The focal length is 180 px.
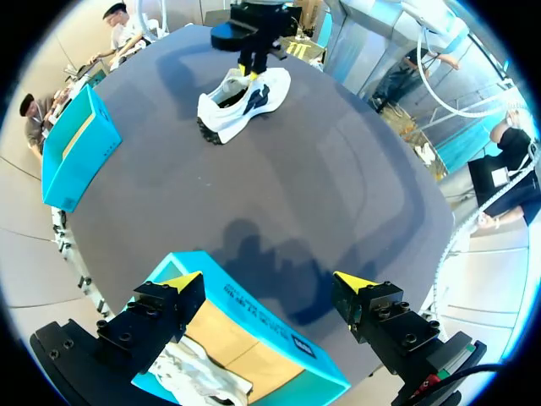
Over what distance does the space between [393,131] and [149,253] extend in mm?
770

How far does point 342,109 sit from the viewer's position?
1.446 feet

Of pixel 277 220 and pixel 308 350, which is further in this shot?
pixel 277 220

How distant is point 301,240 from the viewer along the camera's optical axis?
1.158 feet

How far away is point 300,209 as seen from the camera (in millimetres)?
366

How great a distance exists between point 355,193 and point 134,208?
20.55 inches

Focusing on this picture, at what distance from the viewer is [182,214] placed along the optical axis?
1.125ft

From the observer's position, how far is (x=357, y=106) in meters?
0.452

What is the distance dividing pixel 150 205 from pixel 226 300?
278 mm

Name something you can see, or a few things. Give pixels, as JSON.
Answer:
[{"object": "white shoe", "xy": [240, 100]}]

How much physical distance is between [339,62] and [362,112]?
430 mm

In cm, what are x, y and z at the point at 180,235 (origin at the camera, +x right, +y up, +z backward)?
(-18.3, -5.9, -33.3)

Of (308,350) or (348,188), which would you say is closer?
(308,350)

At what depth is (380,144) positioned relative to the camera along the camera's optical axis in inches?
16.84

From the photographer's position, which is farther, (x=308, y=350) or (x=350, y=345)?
(x=350, y=345)

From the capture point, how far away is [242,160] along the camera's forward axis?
0.379 m

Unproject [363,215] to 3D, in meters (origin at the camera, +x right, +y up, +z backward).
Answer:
(0.219, -0.020, -0.377)

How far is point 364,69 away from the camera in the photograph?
57.2cm
